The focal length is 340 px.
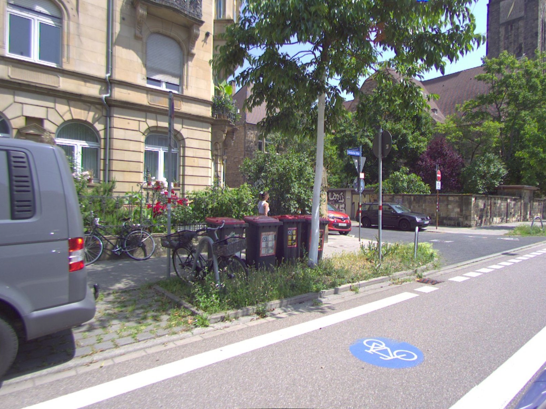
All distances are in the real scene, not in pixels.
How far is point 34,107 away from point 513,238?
18.6 m

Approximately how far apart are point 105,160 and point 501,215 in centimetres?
2307

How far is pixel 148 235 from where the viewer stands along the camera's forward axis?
791cm

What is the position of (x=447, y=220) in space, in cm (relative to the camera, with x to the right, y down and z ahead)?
(1049, 89, 2009)

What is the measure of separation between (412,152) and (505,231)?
1123 centimetres

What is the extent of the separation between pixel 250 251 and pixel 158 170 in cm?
895

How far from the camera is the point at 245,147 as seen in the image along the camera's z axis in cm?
3739

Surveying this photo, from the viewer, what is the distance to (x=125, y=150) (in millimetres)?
12952

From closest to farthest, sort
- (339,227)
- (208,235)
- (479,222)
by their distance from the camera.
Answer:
(208,235), (339,227), (479,222)

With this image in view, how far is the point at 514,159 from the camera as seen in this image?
28343mm

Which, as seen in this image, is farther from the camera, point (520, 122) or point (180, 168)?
point (520, 122)

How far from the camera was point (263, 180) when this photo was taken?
11.3 meters

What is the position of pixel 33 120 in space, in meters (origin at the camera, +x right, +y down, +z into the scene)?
(-7.95, -2.71, 11.49)

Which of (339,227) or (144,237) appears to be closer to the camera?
(144,237)

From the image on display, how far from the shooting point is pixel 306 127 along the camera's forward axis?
7.55 meters

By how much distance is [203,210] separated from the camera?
9.75 meters

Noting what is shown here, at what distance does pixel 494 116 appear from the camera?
25.6 metres

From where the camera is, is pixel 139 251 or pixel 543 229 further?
pixel 543 229

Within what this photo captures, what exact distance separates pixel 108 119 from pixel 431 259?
11.7 m

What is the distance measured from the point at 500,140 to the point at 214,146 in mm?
28123

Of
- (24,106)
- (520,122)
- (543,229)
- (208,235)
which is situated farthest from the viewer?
(520,122)

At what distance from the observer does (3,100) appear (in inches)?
426

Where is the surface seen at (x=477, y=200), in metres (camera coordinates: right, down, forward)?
(11.71, -0.23, 19.08)
